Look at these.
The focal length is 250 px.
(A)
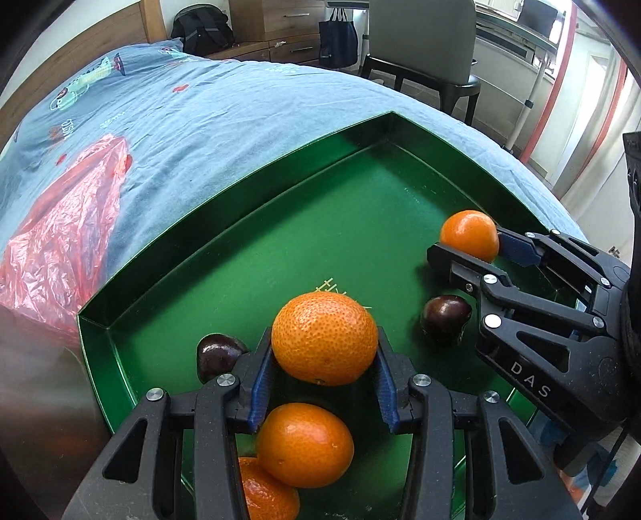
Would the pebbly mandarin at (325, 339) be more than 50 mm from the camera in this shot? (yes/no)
Yes.
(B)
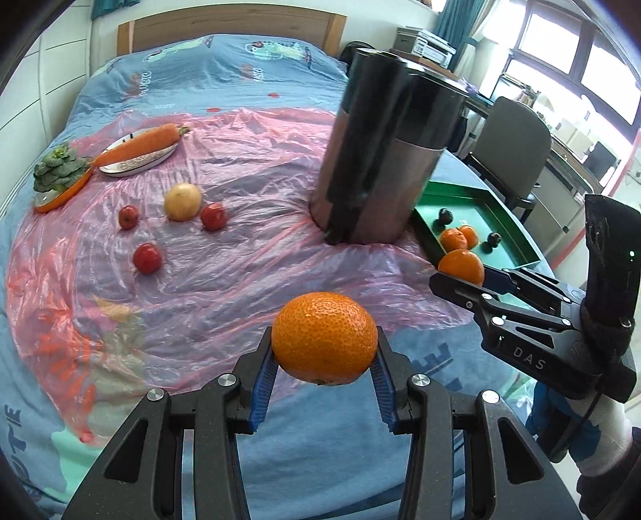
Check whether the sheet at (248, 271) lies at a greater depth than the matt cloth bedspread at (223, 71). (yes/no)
No.
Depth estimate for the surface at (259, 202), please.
The surface at (259, 202) is at a depth of 319 mm.
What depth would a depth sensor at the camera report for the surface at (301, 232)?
The surface at (301, 232) lies at roughly 308 mm from the camera.
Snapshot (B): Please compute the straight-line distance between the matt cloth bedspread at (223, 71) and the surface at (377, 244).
The 3D distance between the matt cloth bedspread at (223, 71) and the surface at (377, 244) comes to 1057 mm.
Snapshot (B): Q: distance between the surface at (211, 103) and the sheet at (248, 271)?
As the crow flies, the surface at (211, 103) to the sheet at (248, 271) is 636 mm.
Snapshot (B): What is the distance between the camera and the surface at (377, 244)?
The camera sees the surface at (377, 244) at a depth of 311 mm.
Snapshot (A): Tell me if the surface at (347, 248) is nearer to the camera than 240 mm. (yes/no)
Yes.
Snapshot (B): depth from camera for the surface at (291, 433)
Measured from the camera, the surface at (291, 433) is 171 mm away.
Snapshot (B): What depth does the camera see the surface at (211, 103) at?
The camera sees the surface at (211, 103) at a depth of 558 mm.
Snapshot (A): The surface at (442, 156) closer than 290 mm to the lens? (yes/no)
Yes.
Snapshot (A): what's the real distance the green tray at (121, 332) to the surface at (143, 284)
The actual distance between the green tray at (121, 332) and the surface at (143, 284) is close to 41 mm.
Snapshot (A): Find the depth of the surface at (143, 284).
Along the camera's viewing axis, the surface at (143, 284) is 134 mm out.
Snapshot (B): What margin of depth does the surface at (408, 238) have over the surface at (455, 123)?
With the surface at (455, 123) set to zero depth, the surface at (408, 238) sits at 147 mm.
